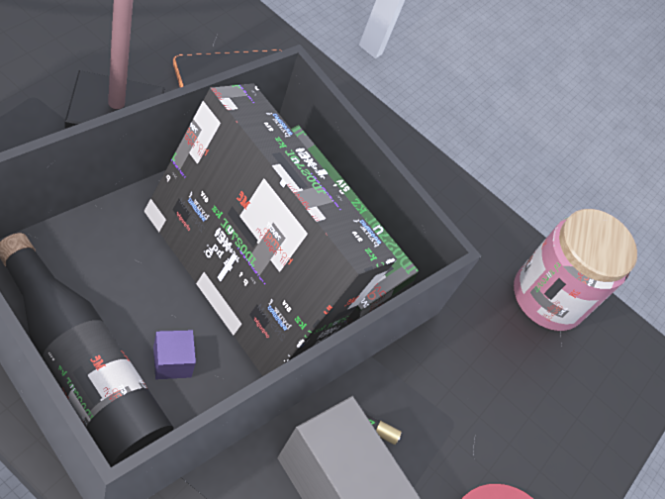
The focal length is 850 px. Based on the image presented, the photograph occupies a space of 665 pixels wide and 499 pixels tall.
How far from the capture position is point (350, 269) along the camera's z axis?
696 millimetres

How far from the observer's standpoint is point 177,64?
993 millimetres

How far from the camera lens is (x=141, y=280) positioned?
837 mm

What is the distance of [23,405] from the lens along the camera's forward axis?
74.8 centimetres

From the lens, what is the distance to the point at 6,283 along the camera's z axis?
2.625ft

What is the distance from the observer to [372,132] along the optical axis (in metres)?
0.86

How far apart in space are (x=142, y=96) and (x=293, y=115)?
0.17 m

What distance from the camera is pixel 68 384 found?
2.357ft

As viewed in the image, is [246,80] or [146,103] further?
[246,80]

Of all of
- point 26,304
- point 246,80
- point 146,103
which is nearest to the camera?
point 26,304

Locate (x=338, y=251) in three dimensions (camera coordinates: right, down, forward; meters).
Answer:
(0.005, 0.002, 0.700)

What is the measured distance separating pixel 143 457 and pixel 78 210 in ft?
1.06

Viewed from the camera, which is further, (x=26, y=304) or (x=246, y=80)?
(x=246, y=80)

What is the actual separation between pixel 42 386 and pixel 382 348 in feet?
1.14

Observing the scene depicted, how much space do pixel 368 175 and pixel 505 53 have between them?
6.001 feet

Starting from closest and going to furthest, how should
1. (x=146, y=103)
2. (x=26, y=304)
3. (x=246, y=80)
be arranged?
1. (x=26, y=304)
2. (x=146, y=103)
3. (x=246, y=80)

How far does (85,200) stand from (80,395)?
9.14 inches

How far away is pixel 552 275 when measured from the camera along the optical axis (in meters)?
0.87

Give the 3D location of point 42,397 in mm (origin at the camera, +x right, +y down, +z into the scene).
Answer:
(-227, 116, 667)

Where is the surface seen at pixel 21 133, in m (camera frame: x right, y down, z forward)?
(-0.327, -0.122, 0.896)

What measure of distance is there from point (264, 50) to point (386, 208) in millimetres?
289

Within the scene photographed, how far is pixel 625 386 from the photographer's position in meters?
0.92
